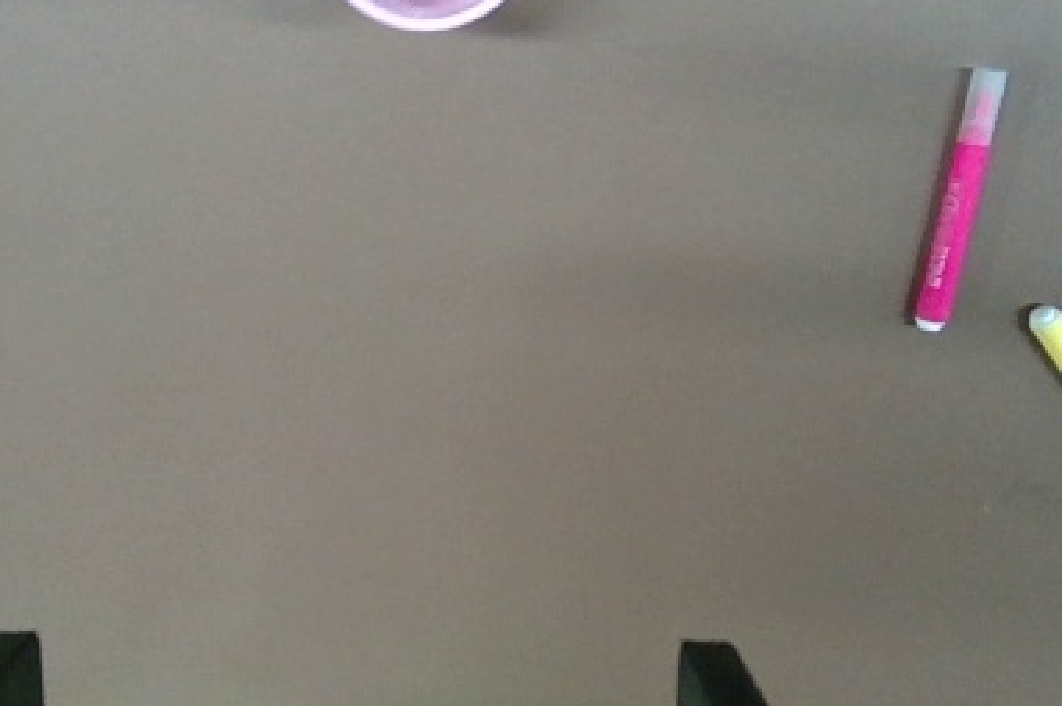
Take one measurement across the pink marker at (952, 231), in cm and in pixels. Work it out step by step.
True size ≈ 12.8 cm
Edges: (928, 328), (992, 71)
Size in pixels = √((992 - 928)² + (328 - 71)²) = 265 px
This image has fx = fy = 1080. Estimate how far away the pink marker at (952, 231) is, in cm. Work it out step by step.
Depth = focal length · true size / size in pixels = 1080 · 12.8 / 265 = 52.2 cm
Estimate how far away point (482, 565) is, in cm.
62.1
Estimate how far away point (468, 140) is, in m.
0.537
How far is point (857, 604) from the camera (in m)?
0.613
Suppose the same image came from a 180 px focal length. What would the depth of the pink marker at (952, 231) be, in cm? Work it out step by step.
Depth = focal length · true size / size in pixels = 180 · 12.8 / 265 = 8.7 cm
